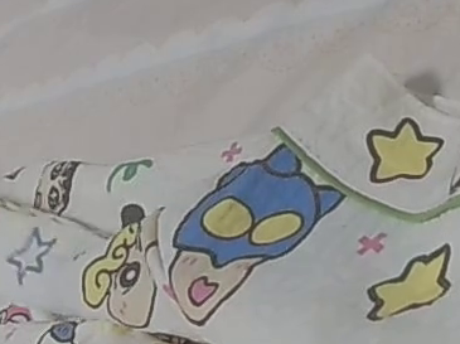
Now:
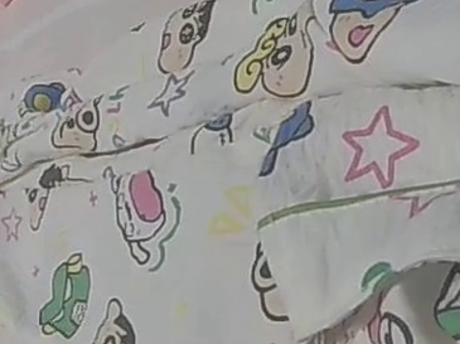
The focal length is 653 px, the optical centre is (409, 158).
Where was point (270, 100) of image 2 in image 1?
[112, 327]
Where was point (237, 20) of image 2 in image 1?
[95, 200]
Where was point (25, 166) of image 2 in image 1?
out of view
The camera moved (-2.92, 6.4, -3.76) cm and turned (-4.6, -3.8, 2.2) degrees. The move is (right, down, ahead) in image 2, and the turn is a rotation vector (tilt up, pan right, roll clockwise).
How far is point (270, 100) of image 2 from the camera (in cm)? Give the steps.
Match in image 1: (112, 327)
Lens distortion: too large to triangulate
Estimated depth ≈ 24.4 cm
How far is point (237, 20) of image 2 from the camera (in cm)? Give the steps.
Match in image 1: (95, 200)
Lens distortion: too large to triangulate
Estimated depth ≈ 29.2 cm
